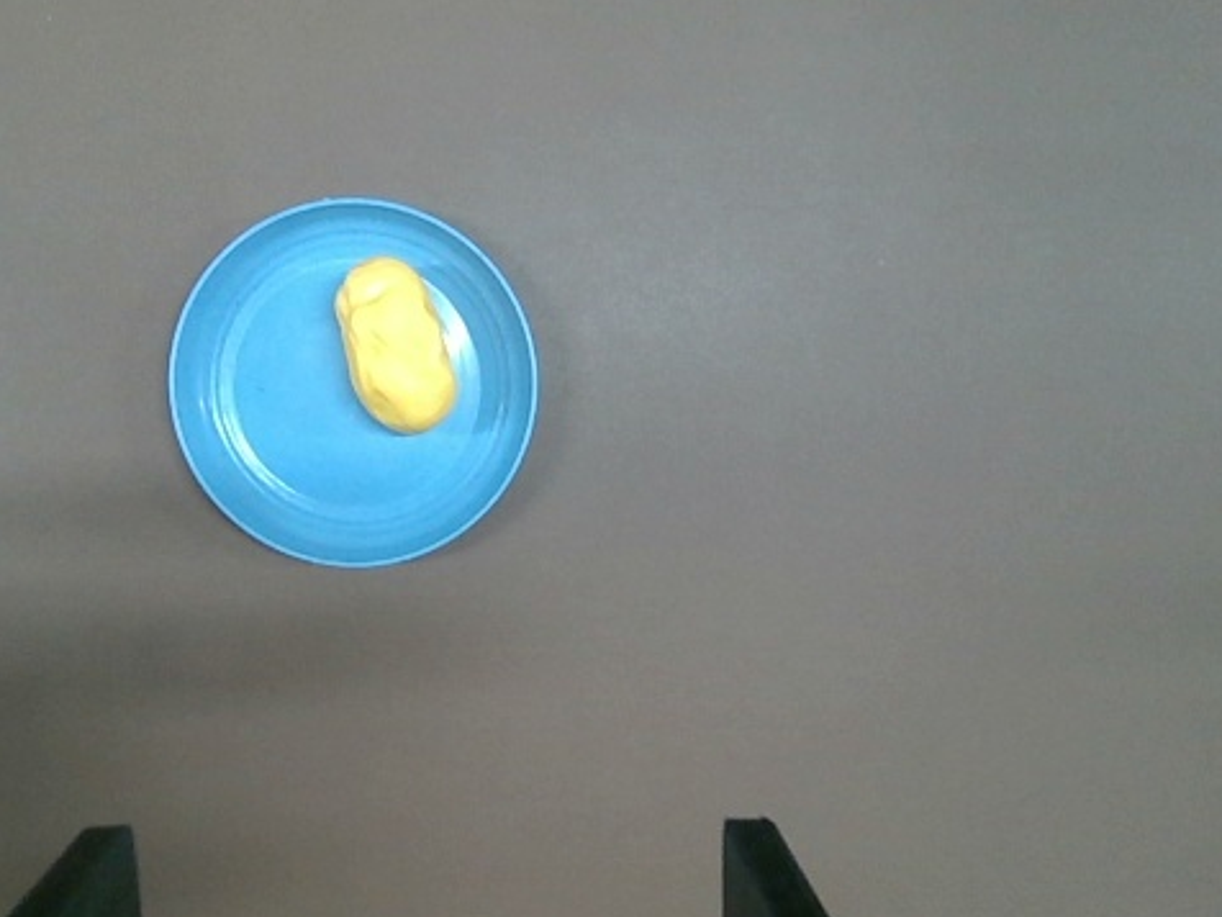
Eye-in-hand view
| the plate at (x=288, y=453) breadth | 19.8 centimeters |
